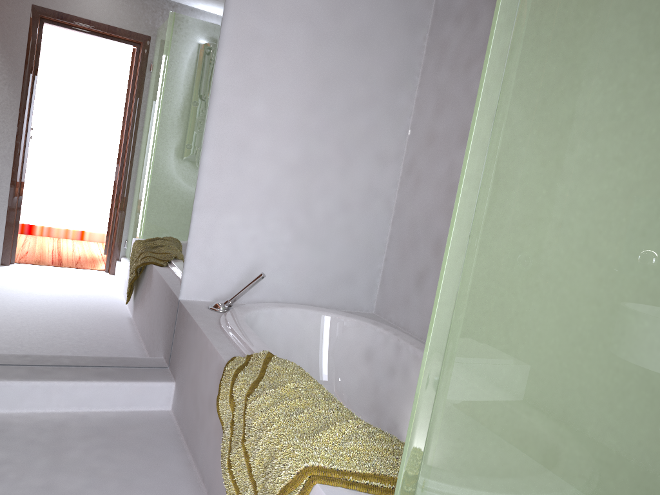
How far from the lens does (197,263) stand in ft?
8.60

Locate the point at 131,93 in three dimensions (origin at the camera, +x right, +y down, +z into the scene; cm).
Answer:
(-82, -64, 235)

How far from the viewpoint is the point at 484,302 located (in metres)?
0.93

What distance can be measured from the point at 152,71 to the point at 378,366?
161 centimetres

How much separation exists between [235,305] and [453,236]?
1.86 m

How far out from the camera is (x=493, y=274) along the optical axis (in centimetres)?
92

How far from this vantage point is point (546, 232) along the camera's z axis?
83 cm

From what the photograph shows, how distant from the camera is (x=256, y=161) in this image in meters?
2.66

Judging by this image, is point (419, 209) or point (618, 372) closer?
point (618, 372)

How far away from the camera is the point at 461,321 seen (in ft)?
3.21

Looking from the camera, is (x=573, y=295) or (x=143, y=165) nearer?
(x=573, y=295)

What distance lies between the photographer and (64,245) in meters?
2.35

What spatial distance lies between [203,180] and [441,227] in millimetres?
1107

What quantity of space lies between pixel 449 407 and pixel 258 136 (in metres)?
1.91

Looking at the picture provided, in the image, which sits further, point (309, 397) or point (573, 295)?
point (309, 397)

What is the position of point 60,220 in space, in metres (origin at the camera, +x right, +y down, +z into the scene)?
(-1.10, -0.11, 2.33)

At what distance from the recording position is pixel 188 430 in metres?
2.22

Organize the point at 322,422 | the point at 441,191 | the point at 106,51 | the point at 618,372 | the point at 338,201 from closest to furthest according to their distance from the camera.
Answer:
1. the point at 618,372
2. the point at 322,422
3. the point at 106,51
4. the point at 441,191
5. the point at 338,201

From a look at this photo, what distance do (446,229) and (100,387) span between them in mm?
1641

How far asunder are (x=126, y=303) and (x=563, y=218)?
6.90 feet

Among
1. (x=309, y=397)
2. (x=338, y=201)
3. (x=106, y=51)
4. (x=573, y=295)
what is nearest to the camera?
(x=573, y=295)

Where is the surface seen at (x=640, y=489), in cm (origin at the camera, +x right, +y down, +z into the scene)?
(36, 28, 67)

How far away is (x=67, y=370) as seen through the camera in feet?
7.88
